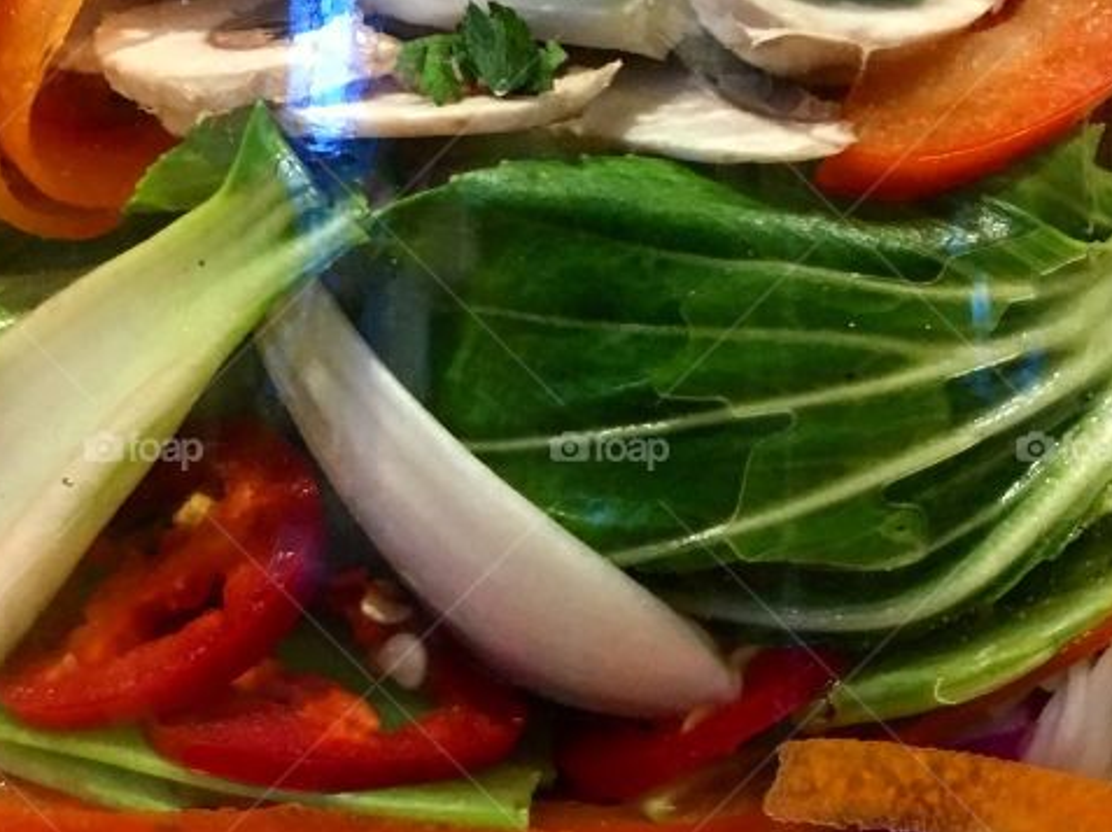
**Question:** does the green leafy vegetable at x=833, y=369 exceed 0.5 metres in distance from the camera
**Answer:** No.

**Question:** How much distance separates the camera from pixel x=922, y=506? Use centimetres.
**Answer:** 27 centimetres.

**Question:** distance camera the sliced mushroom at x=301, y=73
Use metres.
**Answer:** 0.26 metres.

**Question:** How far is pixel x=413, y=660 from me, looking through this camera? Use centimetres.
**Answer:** 26 centimetres.

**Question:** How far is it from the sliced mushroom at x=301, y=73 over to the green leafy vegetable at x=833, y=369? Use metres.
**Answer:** 0.04 metres.

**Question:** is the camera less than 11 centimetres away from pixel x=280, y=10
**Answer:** No.

